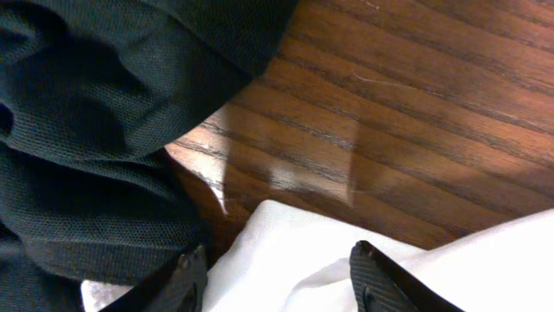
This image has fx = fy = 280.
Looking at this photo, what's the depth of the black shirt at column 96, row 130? approx. 8.3 centimeters
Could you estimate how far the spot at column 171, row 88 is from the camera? approx. 8.5 centimeters
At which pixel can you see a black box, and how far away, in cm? not visible
